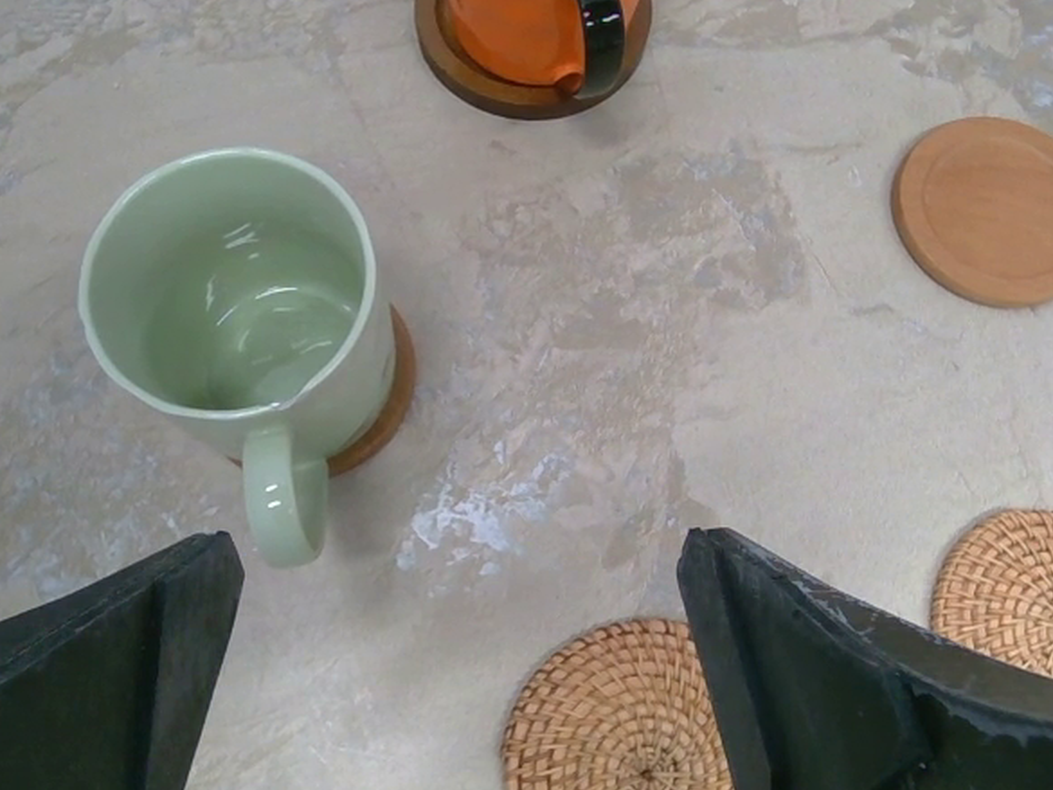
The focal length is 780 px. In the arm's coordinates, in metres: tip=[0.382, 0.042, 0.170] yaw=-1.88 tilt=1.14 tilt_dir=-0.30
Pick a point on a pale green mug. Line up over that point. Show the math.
Pale green mug: pixel (234, 312)
Going straight down, the gripper lands at: (488, 608)
Gap right in the picture ~ -0.104 m
Gap up in the picture ~ 0.115 m
Picture right, in the arm's axes = (cos(yaw), sin(yaw)) = (cos(-1.88), sin(-1.88)) = (-0.304, -0.953)
Picture up, in the arm's axes = (-sin(yaw), cos(yaw)) = (0.953, -0.304)
Move = gap right * picture right + gap up * picture up = -0.104 * (-0.304, -0.953) + 0.115 * (0.953, -0.304) = (0.141, 0.064) m
Goal = tip + move = (0.382, 0.042) + (0.141, 0.064) = (0.523, 0.106) m
Distance to move = sqrt(0.141**2 + 0.064**2) = 0.155 m
Lined up already (within 0.02 m)? 0.155 >= 0.02, so no
